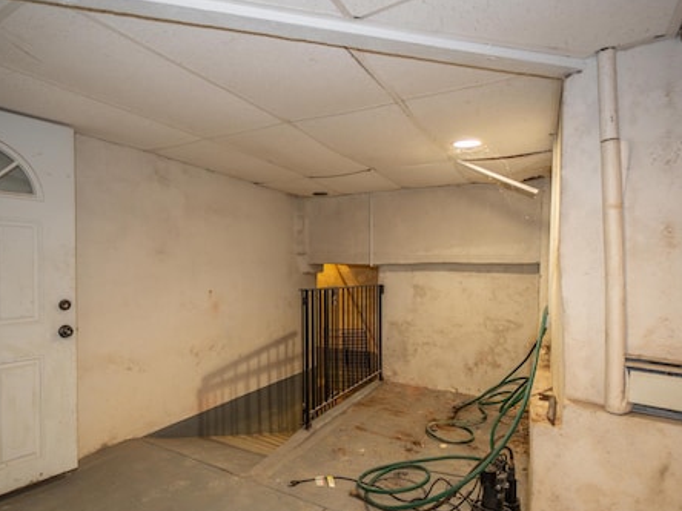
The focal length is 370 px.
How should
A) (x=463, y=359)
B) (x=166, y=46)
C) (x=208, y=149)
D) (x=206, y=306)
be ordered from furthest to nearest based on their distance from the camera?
(x=463, y=359)
(x=206, y=306)
(x=208, y=149)
(x=166, y=46)

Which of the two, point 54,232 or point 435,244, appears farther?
point 435,244

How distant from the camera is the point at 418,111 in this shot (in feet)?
7.51

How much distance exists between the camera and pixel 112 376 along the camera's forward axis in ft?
9.04

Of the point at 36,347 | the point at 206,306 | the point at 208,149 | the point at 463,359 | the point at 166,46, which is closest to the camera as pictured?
the point at 166,46

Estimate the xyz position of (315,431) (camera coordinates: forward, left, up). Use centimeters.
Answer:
(326, 25, -159)

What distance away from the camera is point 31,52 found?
61.0 inches

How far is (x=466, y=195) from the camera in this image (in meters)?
4.34

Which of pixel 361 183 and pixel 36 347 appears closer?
pixel 36 347

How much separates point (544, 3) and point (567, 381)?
1447 mm

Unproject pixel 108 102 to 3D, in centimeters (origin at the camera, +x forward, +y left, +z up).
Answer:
(208, 136, 89)

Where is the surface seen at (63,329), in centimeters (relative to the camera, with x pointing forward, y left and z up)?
(230, 187, -50)

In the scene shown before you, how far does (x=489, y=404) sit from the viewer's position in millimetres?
4061

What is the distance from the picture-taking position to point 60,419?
226 cm

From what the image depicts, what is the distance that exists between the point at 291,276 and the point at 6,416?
3330 millimetres

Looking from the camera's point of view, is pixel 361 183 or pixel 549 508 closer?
pixel 549 508

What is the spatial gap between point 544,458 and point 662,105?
59.1 inches

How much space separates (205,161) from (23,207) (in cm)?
152

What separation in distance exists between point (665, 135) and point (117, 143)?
328cm

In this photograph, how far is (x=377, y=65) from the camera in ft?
5.73

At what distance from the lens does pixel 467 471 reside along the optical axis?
2728 mm

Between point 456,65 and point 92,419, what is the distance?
3.29 m

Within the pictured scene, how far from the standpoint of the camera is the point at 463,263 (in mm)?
4446
